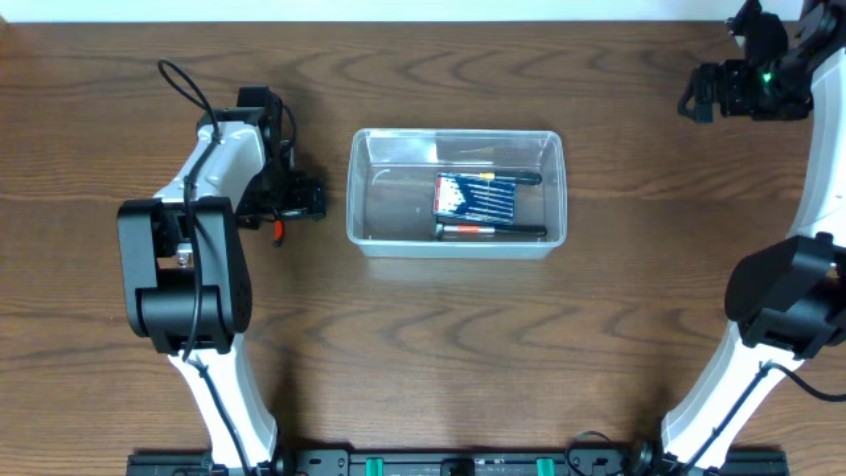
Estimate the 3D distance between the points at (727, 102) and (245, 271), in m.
0.561
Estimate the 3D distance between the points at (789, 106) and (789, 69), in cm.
9.5
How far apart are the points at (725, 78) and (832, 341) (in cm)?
31.7
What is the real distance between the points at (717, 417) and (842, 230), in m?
0.238
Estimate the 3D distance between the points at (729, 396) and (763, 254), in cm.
16.0
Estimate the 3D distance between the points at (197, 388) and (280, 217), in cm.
33.0
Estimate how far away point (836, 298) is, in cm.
52.1
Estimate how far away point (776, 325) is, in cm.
53.4
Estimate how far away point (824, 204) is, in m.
0.488
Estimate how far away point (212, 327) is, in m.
0.531
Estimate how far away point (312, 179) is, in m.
0.907
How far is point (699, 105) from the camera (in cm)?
71.3
